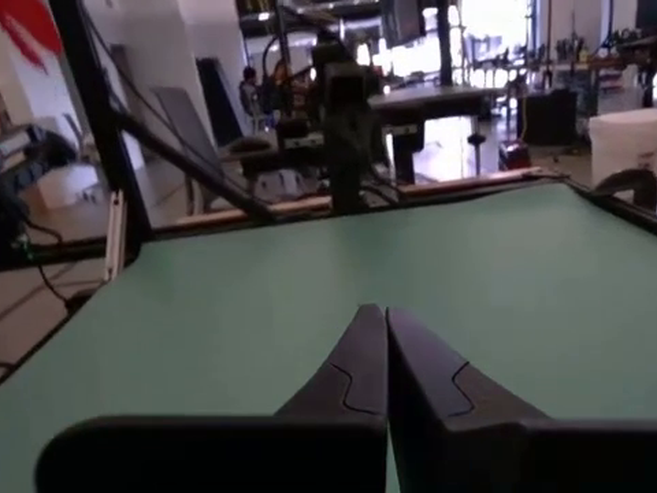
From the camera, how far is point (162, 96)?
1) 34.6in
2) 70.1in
2)
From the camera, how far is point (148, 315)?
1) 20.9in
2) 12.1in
1)
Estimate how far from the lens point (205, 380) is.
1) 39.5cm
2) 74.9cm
1)
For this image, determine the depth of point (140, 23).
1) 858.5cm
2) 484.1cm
2)
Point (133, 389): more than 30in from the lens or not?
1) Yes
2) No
2)
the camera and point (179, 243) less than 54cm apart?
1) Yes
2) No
2)
